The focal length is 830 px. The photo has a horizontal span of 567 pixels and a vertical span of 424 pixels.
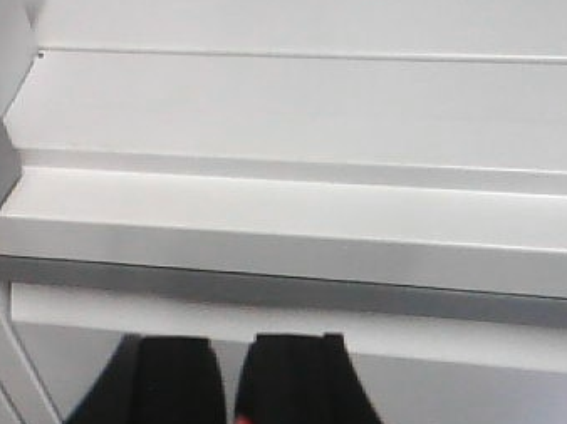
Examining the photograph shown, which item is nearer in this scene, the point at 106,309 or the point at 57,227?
the point at 57,227

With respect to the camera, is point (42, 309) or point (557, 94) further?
point (42, 309)

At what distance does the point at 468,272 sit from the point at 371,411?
0.182 metres

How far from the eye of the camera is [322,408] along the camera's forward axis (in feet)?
0.318

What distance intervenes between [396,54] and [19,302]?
0.178 meters

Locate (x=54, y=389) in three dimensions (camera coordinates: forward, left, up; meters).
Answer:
(0.371, 0.103, -0.080)

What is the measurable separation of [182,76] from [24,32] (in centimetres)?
6.5

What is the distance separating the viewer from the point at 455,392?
0.325 metres

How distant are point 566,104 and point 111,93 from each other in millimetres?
164

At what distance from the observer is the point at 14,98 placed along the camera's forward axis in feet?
1.032

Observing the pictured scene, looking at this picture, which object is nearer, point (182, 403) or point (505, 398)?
point (182, 403)

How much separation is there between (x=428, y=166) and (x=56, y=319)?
162 millimetres

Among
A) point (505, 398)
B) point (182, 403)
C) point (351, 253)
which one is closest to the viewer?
point (182, 403)

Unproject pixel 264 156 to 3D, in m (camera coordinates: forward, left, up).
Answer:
(0.285, 0.007, 0.019)

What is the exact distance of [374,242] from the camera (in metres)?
0.268

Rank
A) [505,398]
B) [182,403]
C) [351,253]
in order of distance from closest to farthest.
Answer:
[182,403]
[351,253]
[505,398]

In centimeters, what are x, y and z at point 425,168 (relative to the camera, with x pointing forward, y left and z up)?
(27.7, -4.7, 1.4)

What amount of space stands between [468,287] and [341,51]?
10.4 centimetres

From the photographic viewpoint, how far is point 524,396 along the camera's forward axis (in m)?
0.320

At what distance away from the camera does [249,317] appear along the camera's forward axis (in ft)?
1.054

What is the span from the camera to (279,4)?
13.55 inches

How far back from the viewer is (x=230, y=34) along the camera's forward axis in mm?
332

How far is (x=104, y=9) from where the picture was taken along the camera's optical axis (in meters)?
0.349
